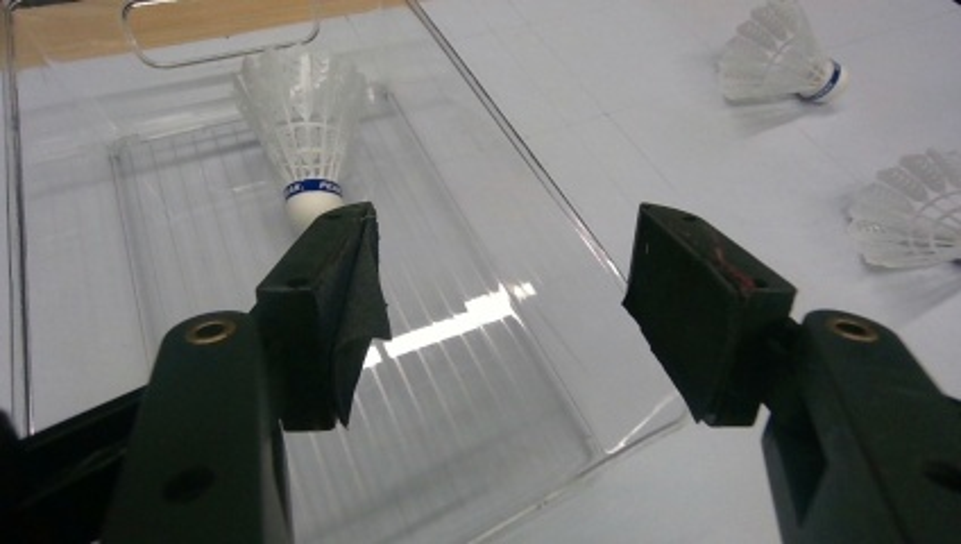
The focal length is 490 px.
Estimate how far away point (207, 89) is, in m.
0.288
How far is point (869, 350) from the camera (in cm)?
6.9
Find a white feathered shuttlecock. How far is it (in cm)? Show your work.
Location: (905, 209)
Endpoints: (904, 157), (904, 266)
Apparent size = 266 - 157 = 109 px
Physical size ≈ 6.1 cm
Depth = focal length · physical size / apparent size = 490 · 6.1 / 109 = 27.4 cm
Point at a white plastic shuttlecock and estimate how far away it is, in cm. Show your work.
Location: (298, 85)
Endpoints: (265, 148), (362, 103)
Apparent size = √((362 - 265)² + (148 - 103)²) = 107 px
Physical size ≈ 5.0 cm
Depth = focal length · physical size / apparent size = 490 · 5.0 / 107 = 22.9 cm
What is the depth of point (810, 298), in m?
0.255
